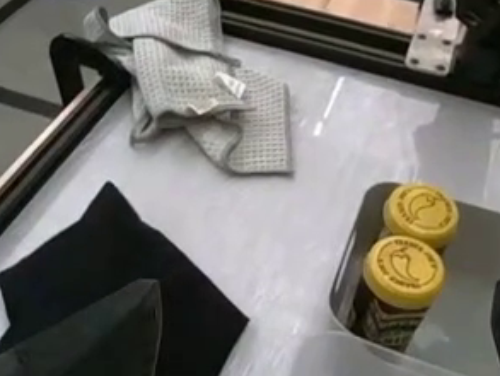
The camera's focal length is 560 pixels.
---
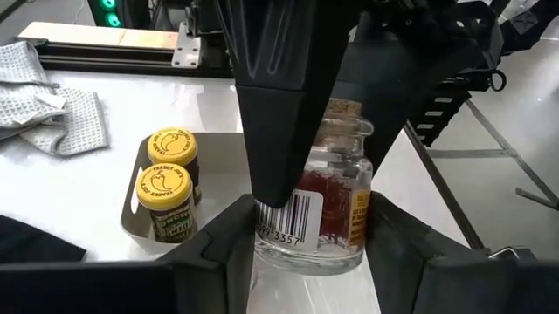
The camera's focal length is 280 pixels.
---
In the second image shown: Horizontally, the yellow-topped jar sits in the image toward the left.
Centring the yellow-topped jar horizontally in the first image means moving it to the left.
